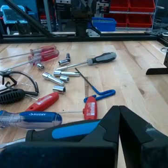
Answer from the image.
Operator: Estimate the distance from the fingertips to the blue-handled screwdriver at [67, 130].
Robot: 14.0 cm
